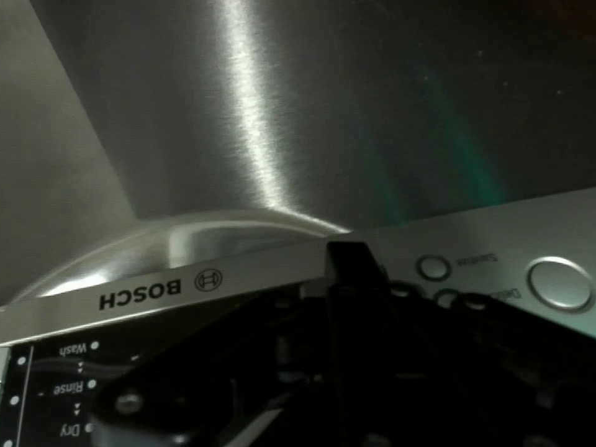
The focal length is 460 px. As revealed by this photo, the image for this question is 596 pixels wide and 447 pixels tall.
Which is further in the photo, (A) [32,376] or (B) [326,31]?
(B) [326,31]

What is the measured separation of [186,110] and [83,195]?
0.327 ft

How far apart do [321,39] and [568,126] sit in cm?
20.3

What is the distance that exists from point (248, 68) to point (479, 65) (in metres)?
0.166

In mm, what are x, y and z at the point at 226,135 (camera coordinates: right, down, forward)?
(-46, -56, 290)

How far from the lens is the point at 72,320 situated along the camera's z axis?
17.5 centimetres

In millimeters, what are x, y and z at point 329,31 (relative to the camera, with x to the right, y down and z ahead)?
(27, -164, 393)

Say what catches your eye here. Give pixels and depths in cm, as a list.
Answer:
- small Sanitize button [433, 267]: 18.2 cm

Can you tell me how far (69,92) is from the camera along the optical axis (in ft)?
1.193

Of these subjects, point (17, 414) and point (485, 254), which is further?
point (485, 254)

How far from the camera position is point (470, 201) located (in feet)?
0.745

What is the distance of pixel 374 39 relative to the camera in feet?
1.217

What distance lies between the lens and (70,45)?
446 millimetres

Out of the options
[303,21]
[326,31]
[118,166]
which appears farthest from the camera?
[303,21]

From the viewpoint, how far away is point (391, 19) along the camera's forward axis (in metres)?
0.398

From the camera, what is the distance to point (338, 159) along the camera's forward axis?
10.23 inches

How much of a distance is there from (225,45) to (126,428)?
0.375m

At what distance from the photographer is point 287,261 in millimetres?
188
